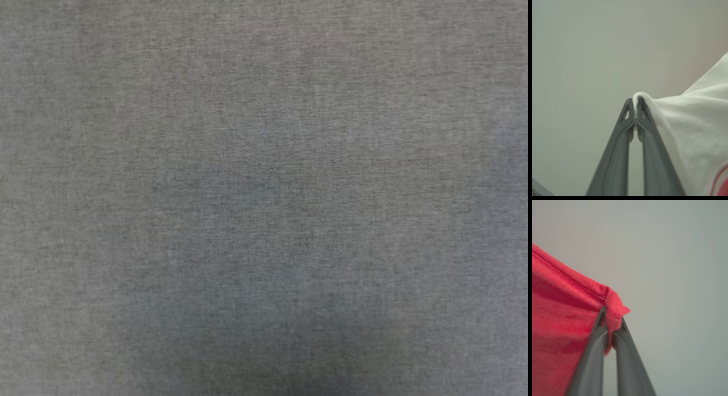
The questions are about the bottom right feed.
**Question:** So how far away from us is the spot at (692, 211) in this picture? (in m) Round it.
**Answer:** 0.24 meters, roughly.

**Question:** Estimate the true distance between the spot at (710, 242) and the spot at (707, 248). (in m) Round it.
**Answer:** Somewhere around 0.01 meters.

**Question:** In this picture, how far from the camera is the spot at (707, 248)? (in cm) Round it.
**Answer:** It's 24 centimeters away.

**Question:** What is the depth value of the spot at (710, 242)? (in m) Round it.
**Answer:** The spot at (710, 242) sits about 0.24 meters away.

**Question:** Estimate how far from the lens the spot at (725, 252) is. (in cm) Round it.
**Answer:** Close to 24 centimeters.

